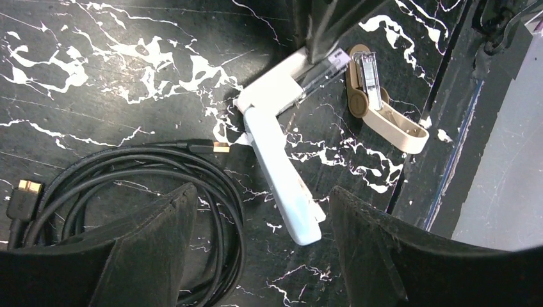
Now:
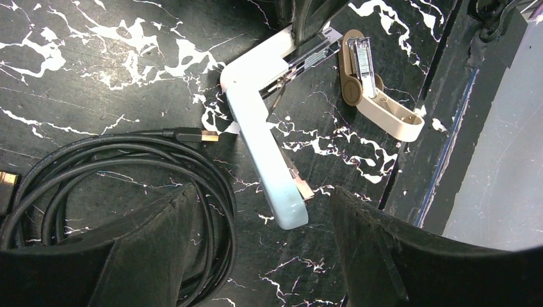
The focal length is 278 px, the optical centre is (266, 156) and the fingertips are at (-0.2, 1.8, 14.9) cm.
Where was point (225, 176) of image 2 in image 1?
[235, 186]
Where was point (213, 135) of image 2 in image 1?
[224, 147]
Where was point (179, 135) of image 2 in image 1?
[192, 146]
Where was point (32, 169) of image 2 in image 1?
[55, 179]
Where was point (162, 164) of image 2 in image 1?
[175, 173]
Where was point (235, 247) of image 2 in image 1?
[244, 255]
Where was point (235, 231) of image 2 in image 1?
[245, 239]
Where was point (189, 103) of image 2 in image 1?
[202, 116]
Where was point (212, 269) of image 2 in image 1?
[221, 276]
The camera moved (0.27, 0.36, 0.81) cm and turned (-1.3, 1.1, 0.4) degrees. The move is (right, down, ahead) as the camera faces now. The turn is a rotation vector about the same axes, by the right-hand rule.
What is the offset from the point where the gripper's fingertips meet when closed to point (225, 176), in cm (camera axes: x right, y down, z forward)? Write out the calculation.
Same point in image 1: (235, 186)
Lens distortion: small
Without the rotation = (235, 186) rotated by (1.3, -1.1, -0.4) degrees = (230, 180)
Disparity in x = 230 − 225 = 5 px, too small to triangulate
Estimated depth ≈ 21.6 cm
Right of the camera = (x − centre x) × depth / focal length = (225 − 266) × 21.6 / 278 = -3.2 cm
Down from the camera = (y − centre y) × depth / focal length = (176 − 156) × 21.6 / 278 = 1.6 cm
From the fingertips = (right, down, depth) − fingertips = (-3.2, 1.6, 21.6) − (-0.2, 1.8, 14.9) = (-3.0, -0.2, 6.7) cm
If I closed now, would that point be between the fingertips? no
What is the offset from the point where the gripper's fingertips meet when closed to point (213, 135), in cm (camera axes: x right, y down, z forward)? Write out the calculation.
Same point in image 1: (224, 147)
Lens distortion: small
Without the rotation = (224, 147) rotated by (1.3, -1.1, -0.4) degrees = (218, 141)
Disparity in y = 141 − 135 = 6 px, too small to triangulate
Estimated depth ≈ 20.5 cm
Right of the camera = (x − centre x) × depth / focal length = (213 − 266) × 20.5 / 278 = -3.9 cm
Down from the camera = (y − centre y) × depth / focal length = (135 − 156) × 20.5 / 278 = -1.5 cm
From the fingertips = (right, down, depth) − fingertips = (-3.9, -1.5, 20.5) − (-0.2, 1.8, 14.9) = (-3.7, -3.3, 5.6) cm
If I closed now, would that point be between the fingertips? no
